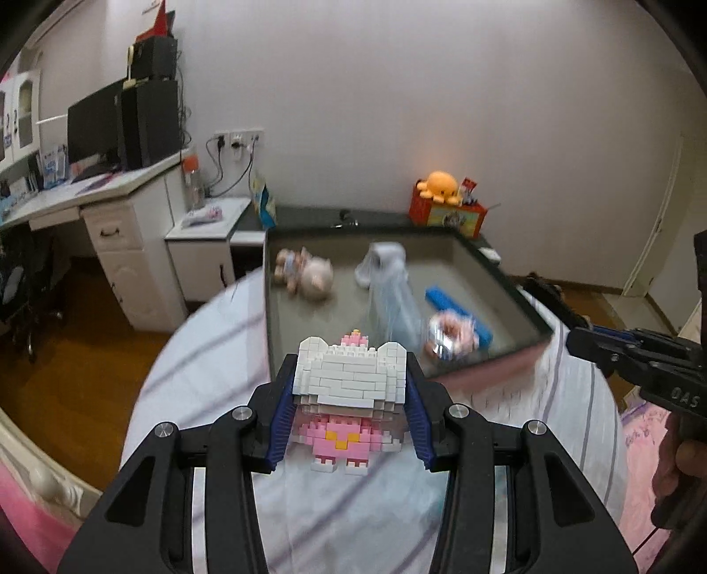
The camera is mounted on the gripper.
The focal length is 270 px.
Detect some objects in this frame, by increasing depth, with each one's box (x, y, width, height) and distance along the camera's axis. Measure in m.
- blue object: [404, 371, 31, 99]; 0.076 m
- blue object: [266, 370, 30, 100]; 0.077 m
- pink plush toy: [300, 257, 34, 44]; 0.289 m
- blue object: [425, 286, 68, 62]; 0.318 m
- open storage box: [264, 226, 288, 166]; 0.410 m
- white drawer cabinet: [81, 167, 105, 165]; 0.743 m
- white drawer cabinet: [168, 241, 67, 61]; 1.050 m
- clear plastic bottle: [182, 154, 23, 57]; 1.064 m
- blue object: [258, 185, 18, 45]; 1.065 m
- orange octopus plush: [417, 171, 45, 34]; 1.066 m
- red box: [409, 184, 79, 54]; 1.145 m

